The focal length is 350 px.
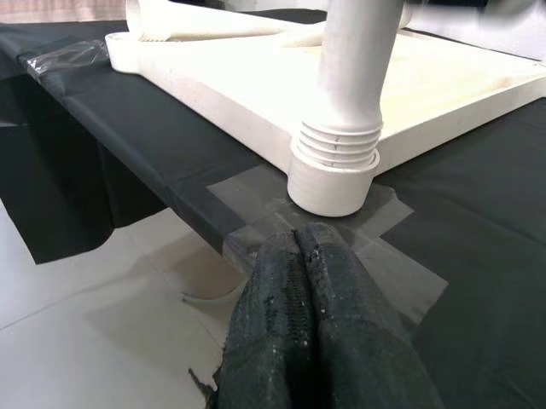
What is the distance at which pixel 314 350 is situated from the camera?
0.061 m

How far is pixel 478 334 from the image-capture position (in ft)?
0.521

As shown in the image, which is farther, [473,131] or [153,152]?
[473,131]

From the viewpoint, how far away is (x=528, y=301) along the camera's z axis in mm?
179

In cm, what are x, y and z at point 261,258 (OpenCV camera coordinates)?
(-0.3, 1.2, 7.9)

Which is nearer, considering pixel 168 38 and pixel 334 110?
pixel 334 110

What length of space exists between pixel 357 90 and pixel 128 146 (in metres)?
0.182

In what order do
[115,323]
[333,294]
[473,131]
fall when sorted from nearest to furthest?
[333,294]
[473,131]
[115,323]

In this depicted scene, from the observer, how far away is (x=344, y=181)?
19.5 cm

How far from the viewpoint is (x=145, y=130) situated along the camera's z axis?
0.949 ft

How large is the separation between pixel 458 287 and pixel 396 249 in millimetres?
37

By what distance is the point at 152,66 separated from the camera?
1.169ft

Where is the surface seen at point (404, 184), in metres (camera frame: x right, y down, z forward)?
(0.096, -0.015, 0.260)

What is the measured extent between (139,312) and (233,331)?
0.955 m

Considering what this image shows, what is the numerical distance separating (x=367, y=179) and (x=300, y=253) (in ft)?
0.440

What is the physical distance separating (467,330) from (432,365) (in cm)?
3.0

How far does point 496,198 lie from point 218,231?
207 mm

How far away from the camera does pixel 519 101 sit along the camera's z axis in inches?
16.57

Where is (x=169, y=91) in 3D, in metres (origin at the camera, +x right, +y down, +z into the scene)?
(-0.107, -0.113, 0.347)

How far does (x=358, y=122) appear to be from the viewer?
0.178 meters

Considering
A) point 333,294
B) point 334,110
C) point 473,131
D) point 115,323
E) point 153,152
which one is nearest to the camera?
point 333,294

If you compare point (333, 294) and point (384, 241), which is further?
point (384, 241)

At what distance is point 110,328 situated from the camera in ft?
2.860
